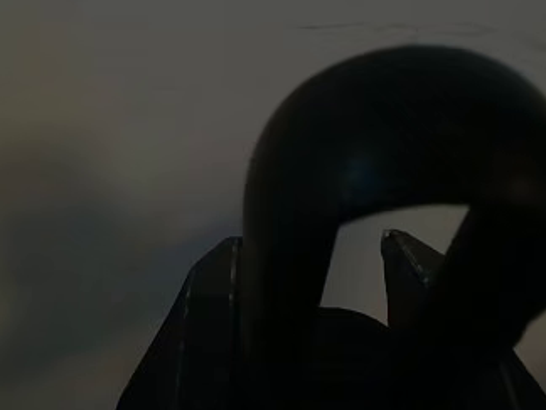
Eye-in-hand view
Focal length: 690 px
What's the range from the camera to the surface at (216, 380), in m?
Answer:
0.073
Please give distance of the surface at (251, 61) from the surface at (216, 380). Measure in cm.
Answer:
20.5
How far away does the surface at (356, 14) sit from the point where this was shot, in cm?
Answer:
25.5
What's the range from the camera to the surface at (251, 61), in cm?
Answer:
26.4
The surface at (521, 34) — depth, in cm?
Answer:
26.8
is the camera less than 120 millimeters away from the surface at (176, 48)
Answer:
Nope.
